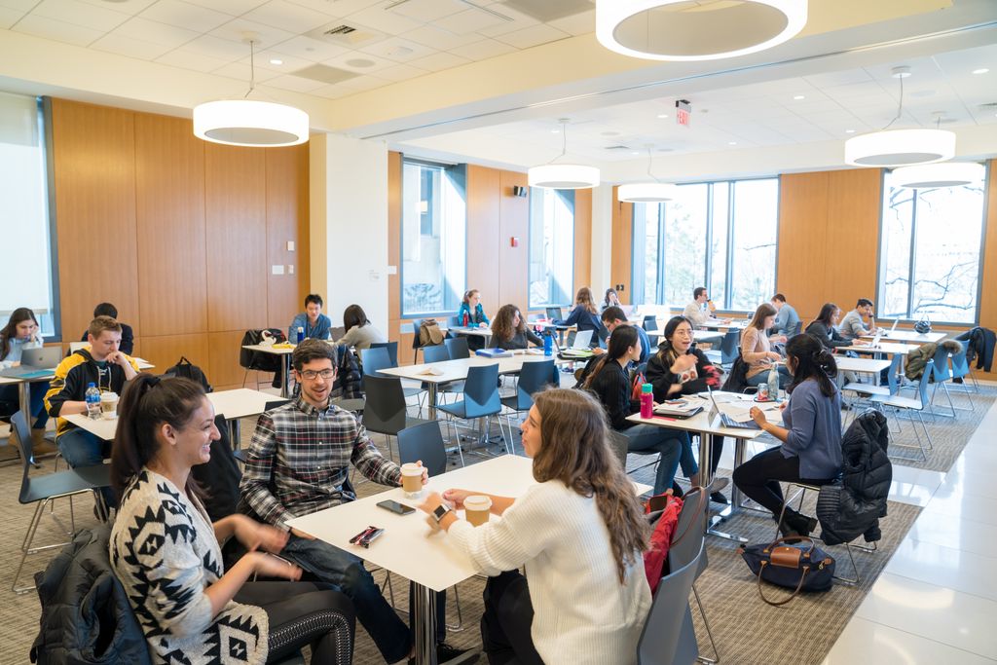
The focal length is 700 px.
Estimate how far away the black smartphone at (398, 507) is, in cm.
260.2
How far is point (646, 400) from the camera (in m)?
4.359
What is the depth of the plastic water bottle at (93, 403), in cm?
402.3
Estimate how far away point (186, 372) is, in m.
4.371
